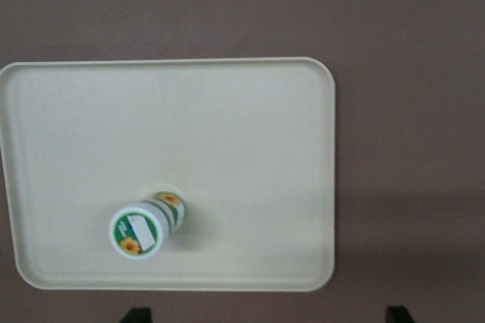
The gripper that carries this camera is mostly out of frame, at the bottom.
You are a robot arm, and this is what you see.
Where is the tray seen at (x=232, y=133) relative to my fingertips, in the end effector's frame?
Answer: Left by 6.3cm / up by 5.9cm / forward by 30.6cm
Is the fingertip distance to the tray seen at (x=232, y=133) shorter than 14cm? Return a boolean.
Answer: False
